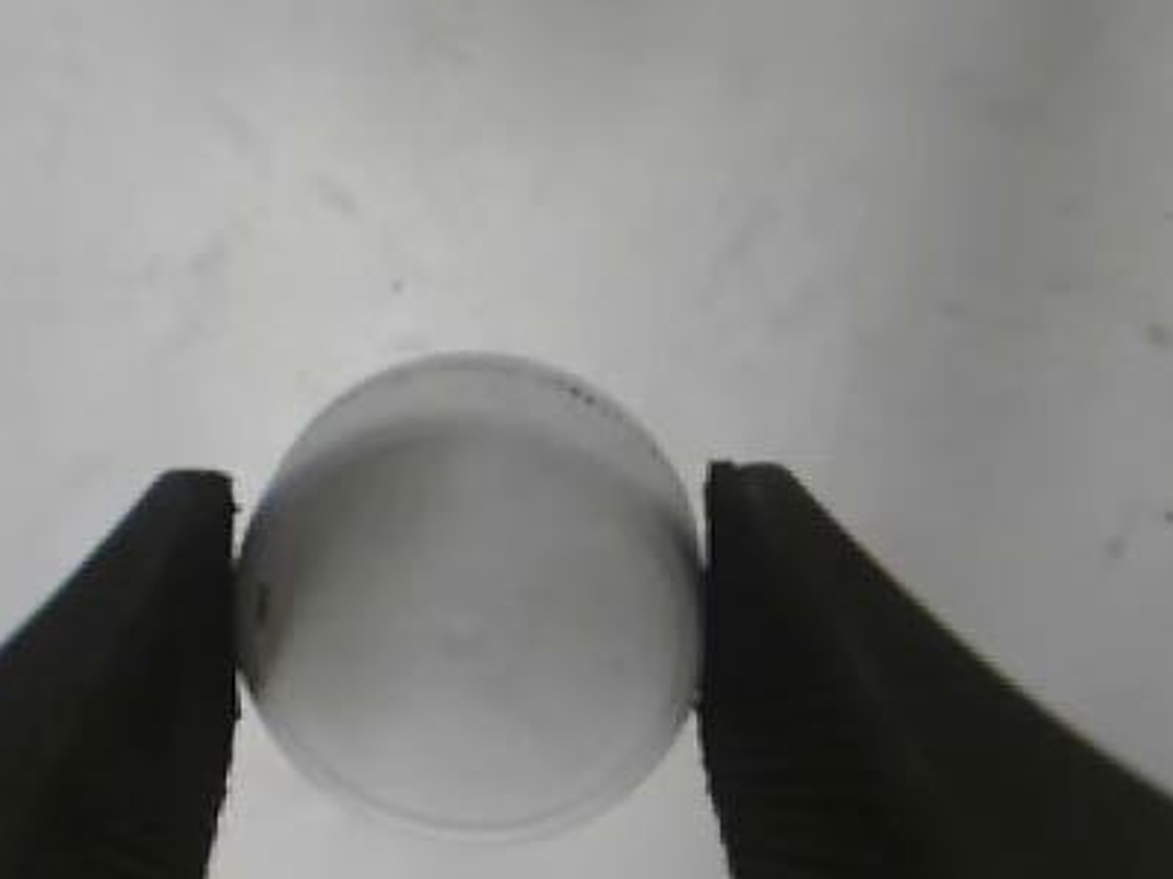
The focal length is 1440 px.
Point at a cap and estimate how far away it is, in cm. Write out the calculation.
Position in the image: (468, 604)
Edges: (468, 354), (468, 836)
Size in pixels = 836 - 354 = 482 px
Actual size ≈ 3.8 cm
Depth = focal length · actual size / size in pixels = 1440 · 3.8 / 482 = 11.4 cm
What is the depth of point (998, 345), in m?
0.23
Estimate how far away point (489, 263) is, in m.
0.24
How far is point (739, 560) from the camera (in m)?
0.10
